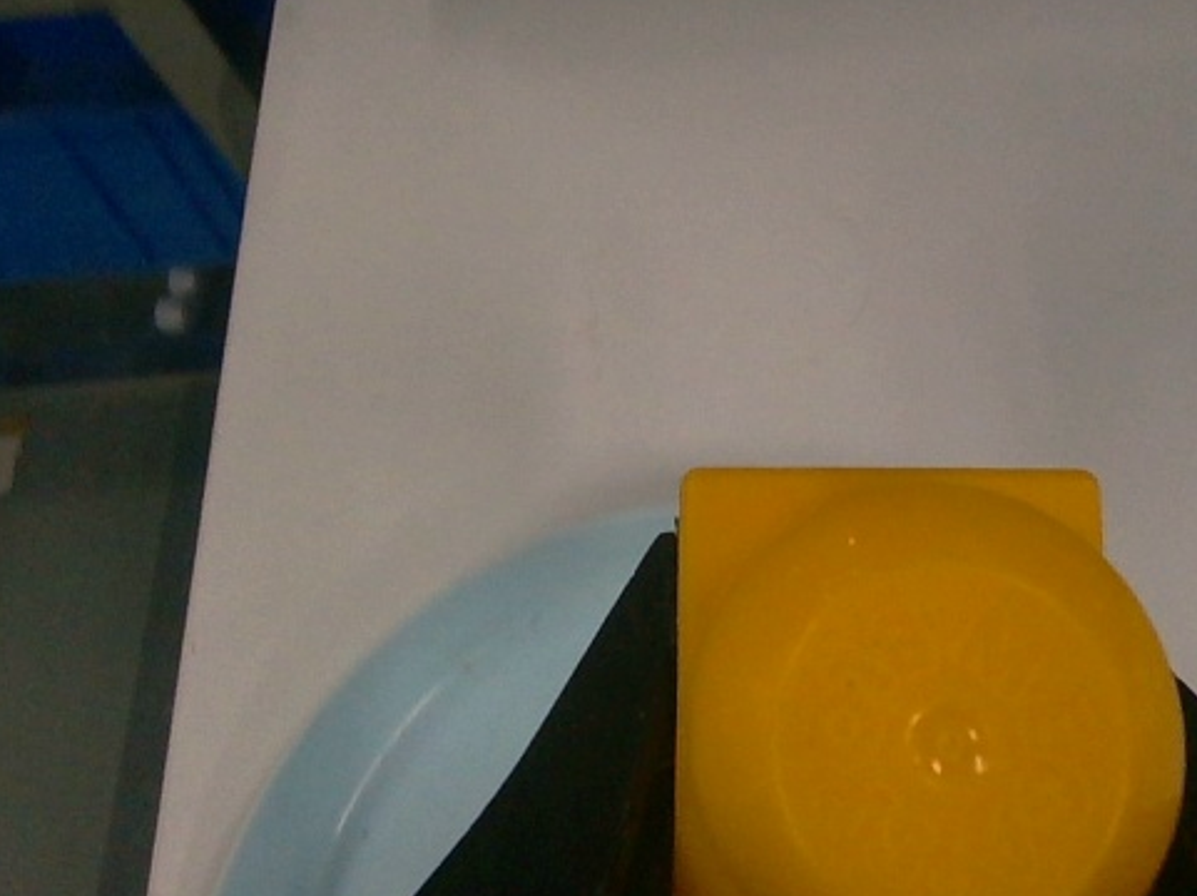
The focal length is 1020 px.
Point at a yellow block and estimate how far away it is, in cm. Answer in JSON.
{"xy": [914, 730], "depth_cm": 6.2}
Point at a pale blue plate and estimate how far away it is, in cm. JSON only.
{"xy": [406, 777], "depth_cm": 20.2}
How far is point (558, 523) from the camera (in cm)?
23.1
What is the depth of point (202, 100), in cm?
48.7
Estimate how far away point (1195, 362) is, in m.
0.25
